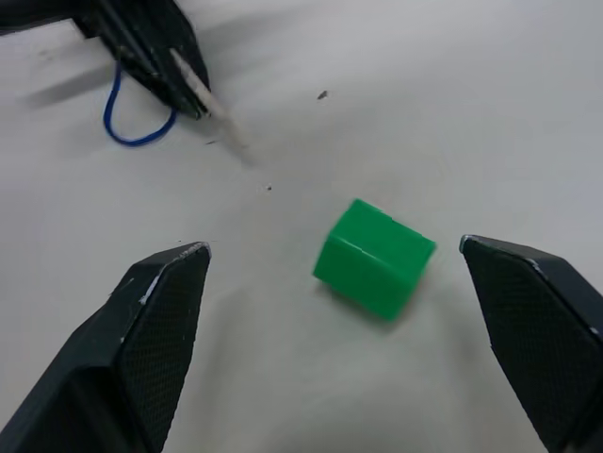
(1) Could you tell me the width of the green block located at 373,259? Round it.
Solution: roughly 3 centimeters
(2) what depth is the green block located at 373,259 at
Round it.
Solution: roughly 10 centimeters
